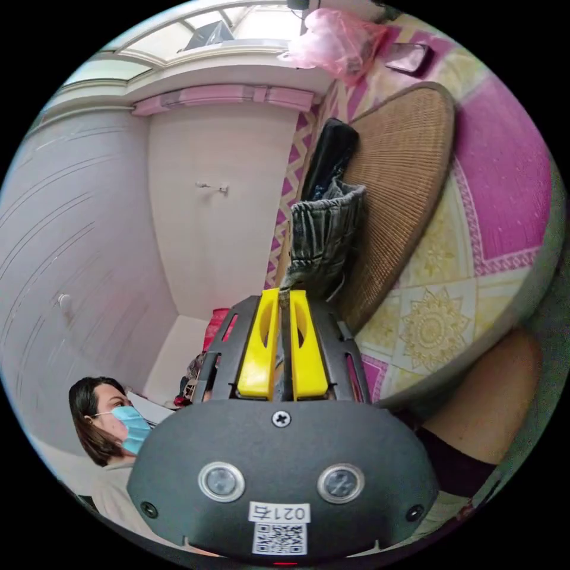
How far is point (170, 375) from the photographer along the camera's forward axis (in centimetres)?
223.8

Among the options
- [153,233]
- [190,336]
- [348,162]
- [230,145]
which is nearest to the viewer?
[348,162]

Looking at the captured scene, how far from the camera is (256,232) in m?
2.000

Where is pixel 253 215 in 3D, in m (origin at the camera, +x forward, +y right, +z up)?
(1.848, -0.406, 0.879)

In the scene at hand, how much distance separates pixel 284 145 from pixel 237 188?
67.2cm

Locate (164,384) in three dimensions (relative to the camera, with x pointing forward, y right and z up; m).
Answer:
(2.100, -2.052, -1.538)

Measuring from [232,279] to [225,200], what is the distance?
1175 mm

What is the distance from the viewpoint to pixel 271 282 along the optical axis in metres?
2.482

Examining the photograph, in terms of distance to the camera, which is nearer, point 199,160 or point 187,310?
point 199,160

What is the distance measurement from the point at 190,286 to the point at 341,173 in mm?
2846

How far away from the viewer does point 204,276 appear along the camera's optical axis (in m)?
2.456

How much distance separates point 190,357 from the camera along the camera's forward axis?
8.305ft

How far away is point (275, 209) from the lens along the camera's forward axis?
1801 mm

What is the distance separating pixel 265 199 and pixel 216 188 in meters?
0.566

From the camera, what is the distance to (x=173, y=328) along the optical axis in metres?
2.874

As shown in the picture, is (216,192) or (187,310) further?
(187,310)

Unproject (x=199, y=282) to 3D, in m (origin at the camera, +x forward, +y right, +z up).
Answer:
(2.526, -1.442, 0.129)

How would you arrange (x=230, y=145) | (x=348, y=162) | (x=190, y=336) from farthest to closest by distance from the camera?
(x=190, y=336)
(x=230, y=145)
(x=348, y=162)

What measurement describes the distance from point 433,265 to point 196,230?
234.4 cm

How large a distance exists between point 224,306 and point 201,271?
31.39 inches

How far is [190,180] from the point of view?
1476 millimetres

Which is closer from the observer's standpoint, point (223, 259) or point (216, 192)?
point (216, 192)

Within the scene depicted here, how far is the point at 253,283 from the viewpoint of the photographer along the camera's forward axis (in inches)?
101.13
